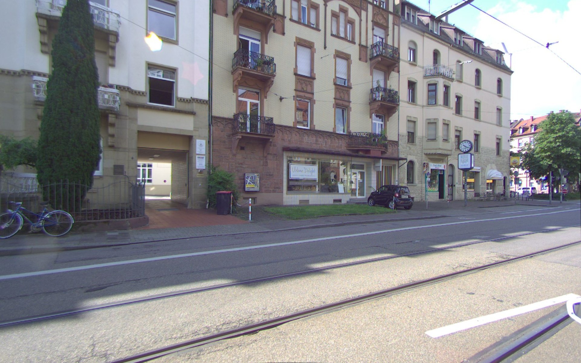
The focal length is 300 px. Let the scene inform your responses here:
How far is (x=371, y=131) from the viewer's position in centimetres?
2300

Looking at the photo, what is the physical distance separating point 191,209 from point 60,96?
23.9ft

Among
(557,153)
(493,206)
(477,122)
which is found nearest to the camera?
(493,206)

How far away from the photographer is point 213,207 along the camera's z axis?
623 inches

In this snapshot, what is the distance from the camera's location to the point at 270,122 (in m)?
18.9

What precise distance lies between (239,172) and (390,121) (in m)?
14.4

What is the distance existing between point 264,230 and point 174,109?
9.23 metres

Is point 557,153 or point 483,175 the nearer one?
point 483,175

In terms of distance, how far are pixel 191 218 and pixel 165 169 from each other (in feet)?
88.7

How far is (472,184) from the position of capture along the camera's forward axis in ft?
110

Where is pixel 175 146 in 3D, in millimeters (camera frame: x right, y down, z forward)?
(-6537, -1991, 16649)

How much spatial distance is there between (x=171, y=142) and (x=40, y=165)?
7.86m

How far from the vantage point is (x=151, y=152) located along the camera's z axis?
19758mm

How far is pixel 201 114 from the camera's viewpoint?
54.2ft

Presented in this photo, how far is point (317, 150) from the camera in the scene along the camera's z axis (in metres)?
20.7

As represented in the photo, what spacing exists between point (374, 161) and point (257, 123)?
1029 cm

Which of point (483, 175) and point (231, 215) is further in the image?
point (483, 175)

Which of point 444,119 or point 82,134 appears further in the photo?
point 444,119

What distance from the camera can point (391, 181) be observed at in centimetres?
2585

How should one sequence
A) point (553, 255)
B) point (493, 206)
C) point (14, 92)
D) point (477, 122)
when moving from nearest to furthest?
point (553, 255) → point (14, 92) → point (493, 206) → point (477, 122)

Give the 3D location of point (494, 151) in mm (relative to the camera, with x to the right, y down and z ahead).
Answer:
(24591, -3747, 36267)

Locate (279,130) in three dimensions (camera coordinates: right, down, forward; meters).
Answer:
(-0.85, -3.36, 19.46)

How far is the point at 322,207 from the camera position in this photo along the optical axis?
1542 centimetres
